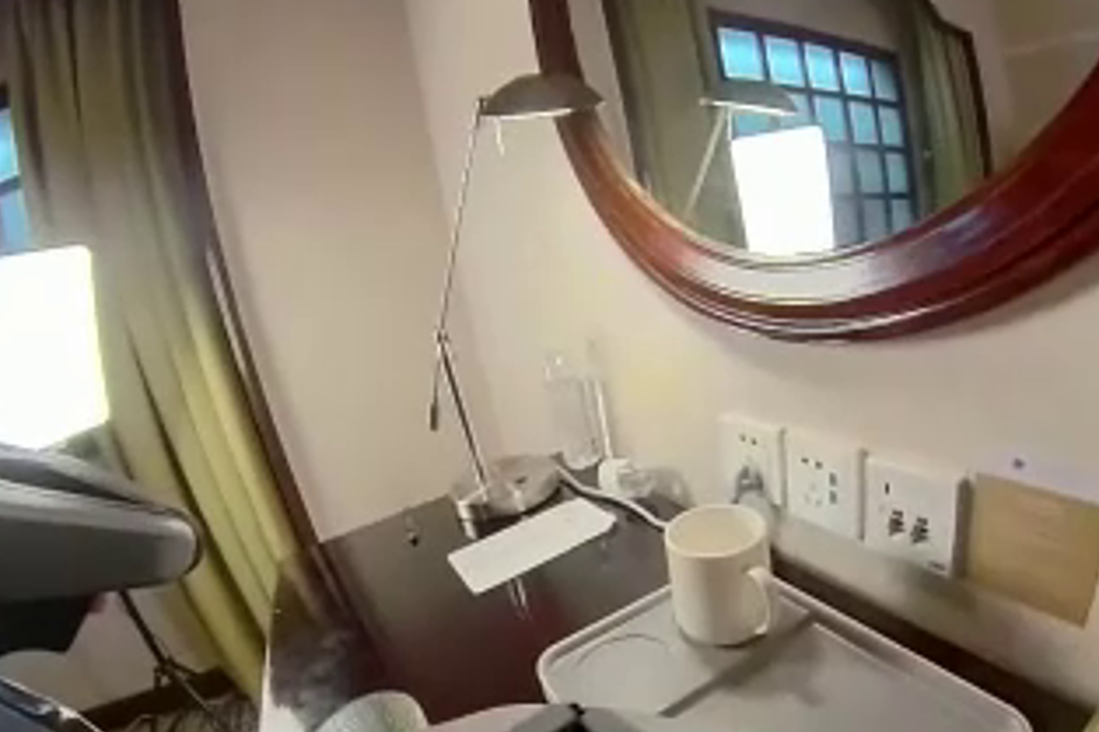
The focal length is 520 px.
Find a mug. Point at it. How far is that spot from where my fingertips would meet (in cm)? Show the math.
Where the fingertips would meet: at (545, 677), depth ≈ 10.7 cm
Mug: at (722, 583), depth ≈ 38.3 cm
Ahead = object depth − fingertip depth = 38.3 − 10.7 = 27.6 cm
Right of the fingertips ≈ 11.7 cm
Down from the fingertips ≈ 6.3 cm
Straight-line distance = √(ahead² + right² + down²) = √(27.6² + 11.7² + 6.3²) = 30.6 cm
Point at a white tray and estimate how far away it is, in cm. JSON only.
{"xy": [817, 681], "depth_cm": 35.5}
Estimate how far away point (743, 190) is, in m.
0.444
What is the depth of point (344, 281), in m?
1.266
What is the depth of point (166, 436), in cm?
120.7
